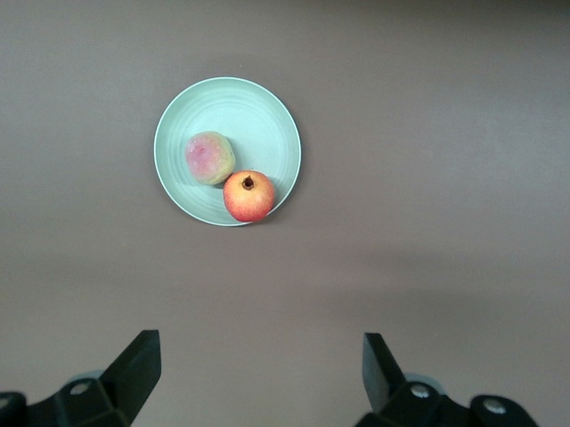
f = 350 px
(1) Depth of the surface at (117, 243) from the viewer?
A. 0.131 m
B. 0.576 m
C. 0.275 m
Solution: B. 0.576 m
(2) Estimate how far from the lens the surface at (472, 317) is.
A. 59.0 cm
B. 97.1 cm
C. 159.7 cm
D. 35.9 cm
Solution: A. 59.0 cm
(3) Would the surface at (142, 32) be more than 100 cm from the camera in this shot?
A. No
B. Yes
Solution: A. No
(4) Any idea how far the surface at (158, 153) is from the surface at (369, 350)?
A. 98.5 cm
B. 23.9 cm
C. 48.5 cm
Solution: C. 48.5 cm
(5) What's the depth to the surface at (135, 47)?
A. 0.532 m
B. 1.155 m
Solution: A. 0.532 m
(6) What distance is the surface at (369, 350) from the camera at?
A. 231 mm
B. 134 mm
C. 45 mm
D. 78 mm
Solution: B. 134 mm
